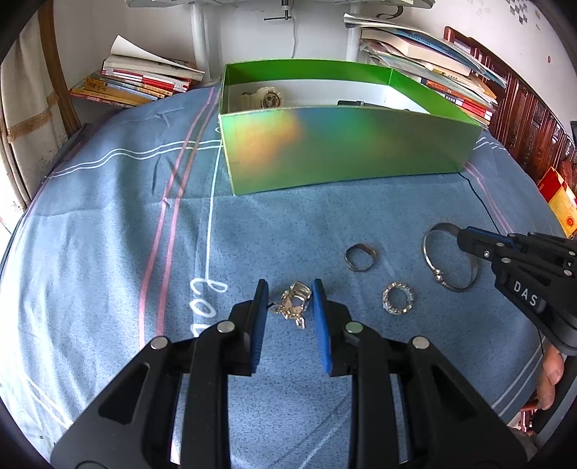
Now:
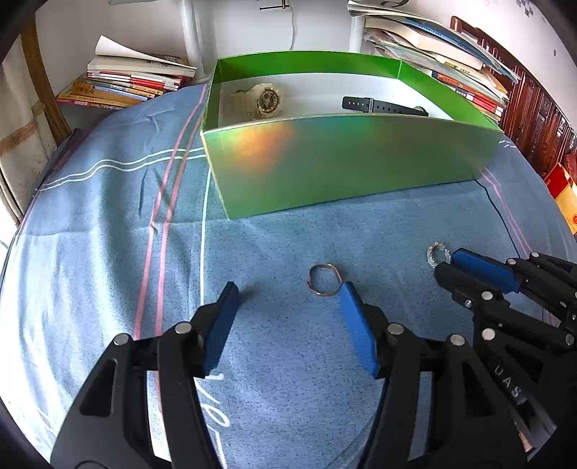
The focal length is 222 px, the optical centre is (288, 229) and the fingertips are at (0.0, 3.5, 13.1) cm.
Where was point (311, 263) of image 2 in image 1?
[305, 229]
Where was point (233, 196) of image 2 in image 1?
[241, 174]
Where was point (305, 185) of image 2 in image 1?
[302, 169]
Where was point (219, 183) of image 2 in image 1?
[230, 162]
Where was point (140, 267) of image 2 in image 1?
[151, 234]
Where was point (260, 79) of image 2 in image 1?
[263, 83]
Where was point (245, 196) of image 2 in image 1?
[251, 174]
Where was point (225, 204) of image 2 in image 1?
[233, 181]
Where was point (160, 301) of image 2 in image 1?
[169, 262]
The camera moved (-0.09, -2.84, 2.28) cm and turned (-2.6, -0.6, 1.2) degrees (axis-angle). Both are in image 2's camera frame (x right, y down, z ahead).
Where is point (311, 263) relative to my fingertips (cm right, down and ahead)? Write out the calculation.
Match in image 1: (305, 229)
Lens distortion: small
With the camera's turn undone = (305, 229) rotated by (2.6, 0.6, -1.2) degrees = (307, 219)
Shift in y = 219 - 263 = -44 px
Pixels from centre = 219 - 229 = -10 px
Depth = (focal length · move down - pixels from centre · move ahead) / shift = (222 · (-2.84) - (-10) · 2.28) / (-44) = (-630.48 - (-22.8)) / (-44) = -607.68 / (-44) = 13.8 cm
Right of the camera = (x - centre x) · depth / focal length = (311 - 288) · 13.8 / 222 = 1.4 cm
Down from the camera = (y - centre y) · depth / focal length = (263 - 229) · 13.8 / 222 = 2.1 cm
From the fingertips = (right, down, depth) - fingertips = (1.4, 2.1, 13.8) - (0.0, 3.5, 13.1) = (1.4, -1.4, 0.7) cm
Would the fingertips close on that exact spot? maybe
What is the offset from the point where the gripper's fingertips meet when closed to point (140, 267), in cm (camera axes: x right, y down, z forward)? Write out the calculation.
Match in image 1: (151, 234)
Lens distortion: too large to triangulate
Depth ≈ 13.4 cm
Right of the camera ≈ -10.8 cm
Down from the camera ≈ 2.8 cm
From the fingertips = (right, down, depth) - fingertips = (-10.8, 2.8, 13.4) - (0.0, 3.5, 13.1) = (-10.8, -0.7, 0.3) cm
Would the fingertips close on that exact spot? no
